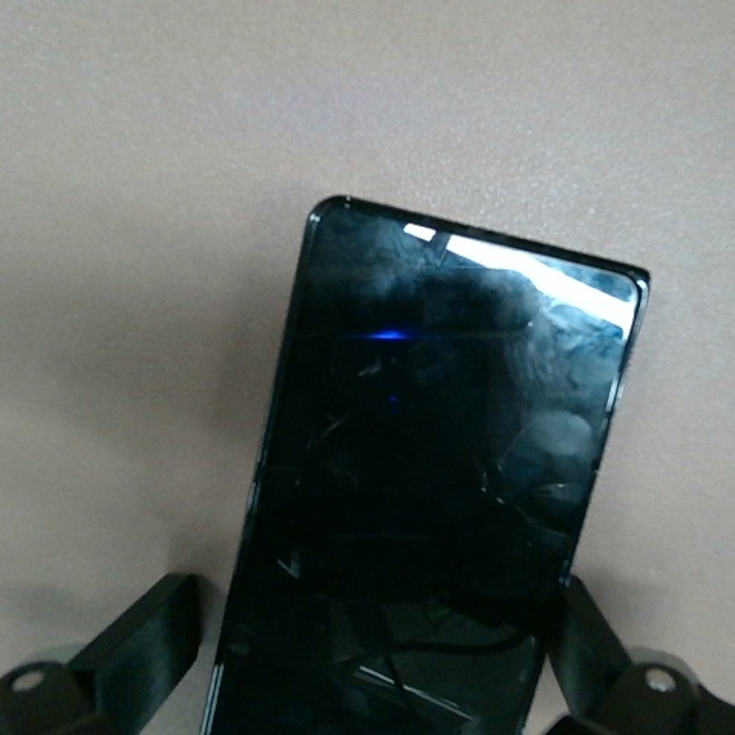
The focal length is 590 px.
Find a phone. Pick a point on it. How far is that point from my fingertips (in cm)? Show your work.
Where the fingertips would meet: pixel (378, 585), depth ≈ 16.4 cm
Phone: pixel (452, 360), depth ≈ 11.9 cm
Forward = object depth − fingertip depth = 11.9 − 16.4 = -4.5 cm
Right of the fingertips ≈ 1.8 cm
Down from the fingertips ≈ -6.2 cm
Total distance = √(forward² + right² + down²) = √((-4.5)² + 1.8² + (-6.2)²) = 7.9 cm
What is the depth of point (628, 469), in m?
0.139
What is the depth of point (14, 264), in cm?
12.9
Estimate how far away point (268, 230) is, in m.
0.129
